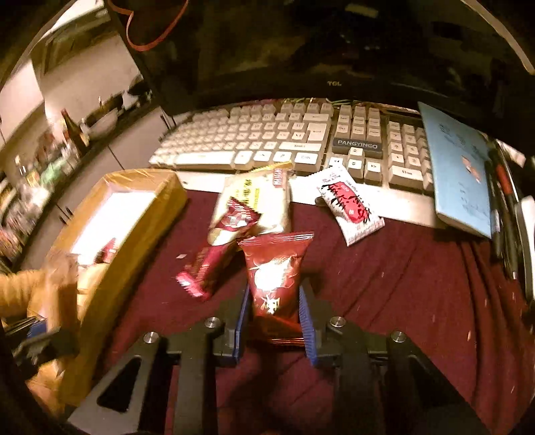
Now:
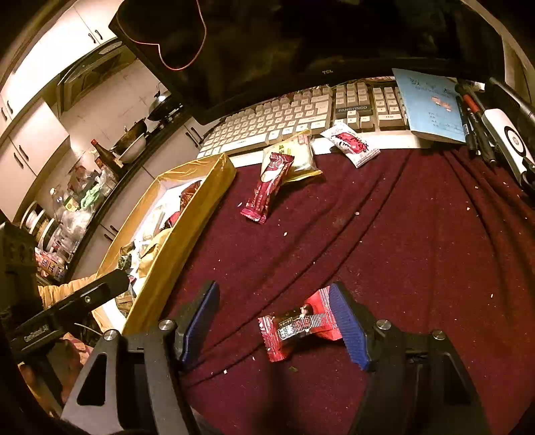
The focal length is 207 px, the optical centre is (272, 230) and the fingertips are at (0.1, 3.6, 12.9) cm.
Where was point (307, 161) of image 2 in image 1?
[279, 222]
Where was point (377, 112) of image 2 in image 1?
[390, 160]
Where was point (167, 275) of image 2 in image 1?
[97, 332]
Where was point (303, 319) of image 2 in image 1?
out of view
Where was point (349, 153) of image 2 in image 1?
[341, 218]
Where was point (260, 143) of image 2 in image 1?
[224, 165]
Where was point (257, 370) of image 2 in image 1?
out of view
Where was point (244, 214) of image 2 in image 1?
[184, 277]
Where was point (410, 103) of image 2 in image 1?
[438, 162]
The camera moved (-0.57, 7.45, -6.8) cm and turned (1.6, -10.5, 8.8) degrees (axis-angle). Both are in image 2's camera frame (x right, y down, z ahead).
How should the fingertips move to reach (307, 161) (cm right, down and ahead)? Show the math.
In image 1: (279, 222)
Lens distortion: small
Corrected for the turn = (279, 222) rotated by (-1.6, 10.5, -8.8) degrees = (317, 224)
Disparity in y = 224 - 161 = 63 px
Pixels from centre = 224 - 230 = -6 px
Depth = (focal length * move down - pixels from centre * move ahead) / disparity = (207 * 7.45 - (-6) * (-6.8)) / 63 = (1542.15 - 40.8) / 63 = 1501.35 / 63 = 23.8 cm
Right of the camera: about 4.2 cm
Down from the camera: about -8.3 cm
Offset = (right, down, depth) - fingertips = (4.2, -8.3, 23.8) - (0.1, 3.6, 12.9) = (4.1, -11.9, 10.9) cm
Between the fingers? no
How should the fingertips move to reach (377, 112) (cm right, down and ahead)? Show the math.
In image 1: (390, 160)
Lens distortion: too large to triangulate
Depth by eye: about 21.8 cm
Right of the camera: about 14.0 cm
Down from the camera: about -15.8 cm
Offset = (right, down, depth) - fingertips = (14.0, -15.8, 21.8) - (0.1, 3.6, 12.9) = (13.9, -19.4, 8.9) cm
Between the fingers? no
